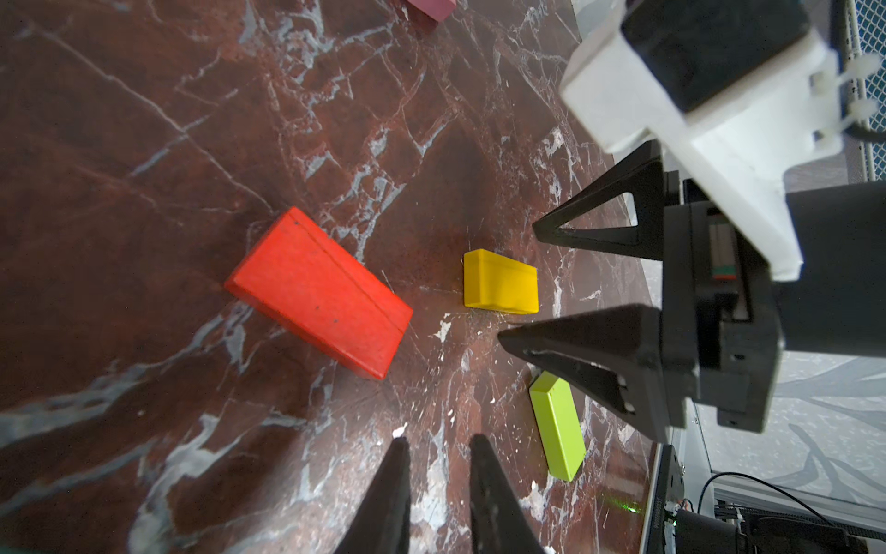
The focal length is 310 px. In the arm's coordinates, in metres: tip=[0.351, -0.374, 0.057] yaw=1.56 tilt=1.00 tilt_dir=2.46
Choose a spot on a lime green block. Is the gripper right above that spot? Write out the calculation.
Lime green block: at (559, 426)
Going straight down, the gripper lands at: (367, 431)
Error right in the picture ≈ 0.136 m
Error up in the picture ≈ -0.014 m
Picture right, in the arm's axes = (cos(yaw), sin(yaw)) = (cos(1.56), sin(1.56)) = (0.011, 1.000)
Picture up, in the arm's axes = (-sin(yaw), cos(yaw)) = (-1.000, 0.011)
Move = error right · picture right + error up · picture up = 0.136 · (0.011, 1.000) + (-0.014) · (-1.000, 0.011) = (0.015, 0.136) m
New position = tip + move = (0.351, -0.374) + (0.015, 0.136) = (0.366, -0.238) m
Length of the move = √(0.015² + 0.136²) = 0.137 m
Lined up (within 0.02 m)? 0.137 ≥ 0.02, so no
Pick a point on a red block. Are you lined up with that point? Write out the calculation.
Red block: at (319, 293)
Going straight down, the gripper lands at: (367, 431)
Error right in the picture ≈ -0.032 m
Error up in the picture ≈ 0.047 m
Picture right, in the arm's axes = (cos(yaw), sin(yaw)) = (cos(1.56), sin(1.56)) = (0.011, 1.000)
Picture up, in the arm's axes = (-sin(yaw), cos(yaw)) = (-1.000, 0.011)
Move = error right · picture right + error up · picture up = -0.032 · (0.011, 1.000) + 0.047 · (-1.000, 0.011) = (-0.047, -0.031) m
New position = tip + move = (0.351, -0.374) + (-0.047, -0.031) = (0.304, -0.405) m
Length of the move = √((-0.047)² + (-0.031)²) = 0.056 m
Lined up (within 0.02 m)? 0.056 ≥ 0.02, so no
